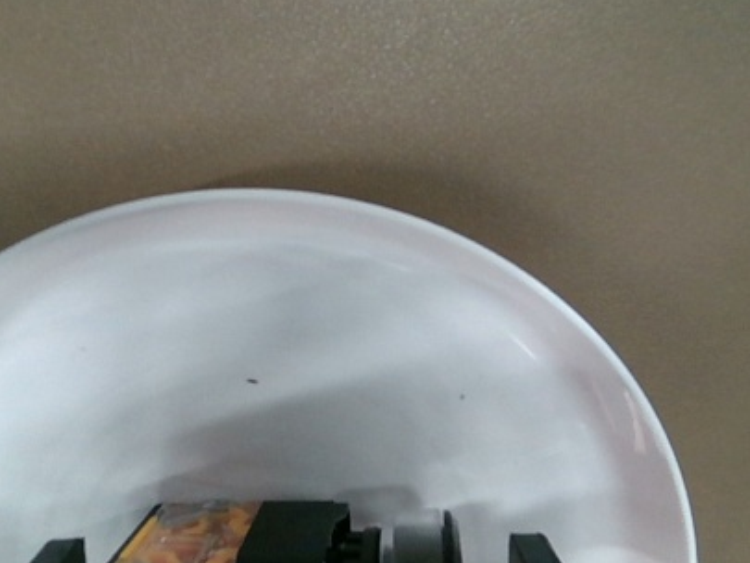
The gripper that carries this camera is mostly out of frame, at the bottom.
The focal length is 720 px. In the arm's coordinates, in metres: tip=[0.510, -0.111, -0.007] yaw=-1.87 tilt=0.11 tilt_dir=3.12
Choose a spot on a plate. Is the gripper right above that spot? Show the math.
Plate: at (219, 341)
Where the gripper would land: (297, 548)
Offset right in the image: about -0.015 m
Offset up in the image: about 0.050 m
Image right, in the arm's axes = (cos(yaw), sin(yaw)) = (cos(-1.87), sin(-1.87)) = (-0.295, -0.956)
Image up, in the arm's axes = (-sin(yaw), cos(yaw)) = (0.956, -0.295)
Move = offset right * image right + offset up * image up = -0.015 * (-0.295, -0.956) + 0.050 * (0.956, -0.295) = (0.052, 0.000) m
New position = tip + move = (0.510, -0.111) + (0.052, 0.000) = (0.562, -0.111) m
Length of the move = sqrt(0.052^2 + 0.000^2) = 0.052 m
Lined up (within 0.02 m)? 0.052 >= 0.02, so no
